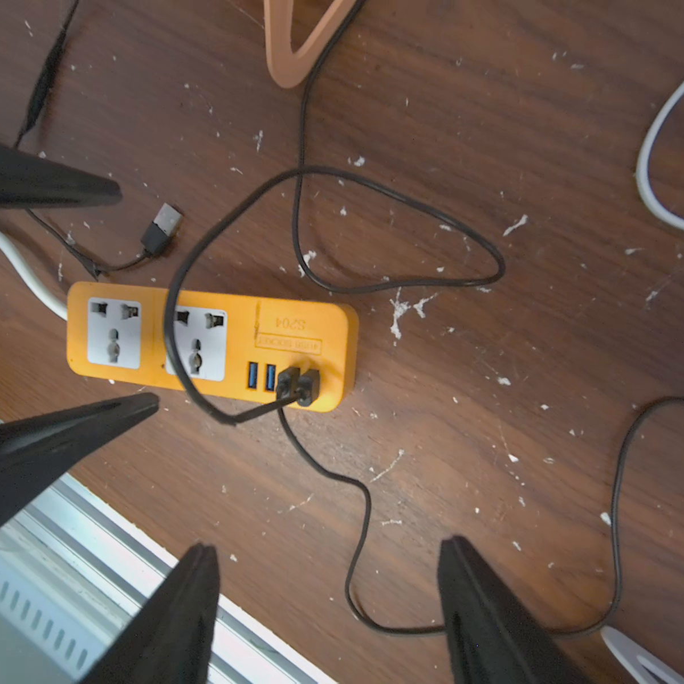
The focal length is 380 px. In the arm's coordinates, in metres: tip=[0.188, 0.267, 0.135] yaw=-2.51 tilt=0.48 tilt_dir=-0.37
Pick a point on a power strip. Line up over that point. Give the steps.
Power strip: pixel (243, 338)
Spot straight below the gripper: (368, 429)
Error right in the picture ≈ -0.059 m
Error up in the picture ≈ 0.047 m
Picture right, in the arm's axes = (cos(yaw), sin(yaw)) = (cos(-2.51), sin(-2.51)) = (-0.807, -0.590)
Picture up, in the arm's axes = (-sin(yaw), cos(yaw)) = (0.590, -0.807)
Move = error right * picture right + error up * picture up = -0.059 * (-0.807, -0.590) + 0.047 * (0.590, -0.807) = (0.075, -0.003) m
Target = tip + move = (0.188, 0.267) + (0.075, -0.003) = (0.263, 0.264) m
Distance to move = sqrt(0.075^2 + (-0.003)^2) = 0.075 m
Lined up to begin with (within 0.02 m)? 0.075 >= 0.02, so no
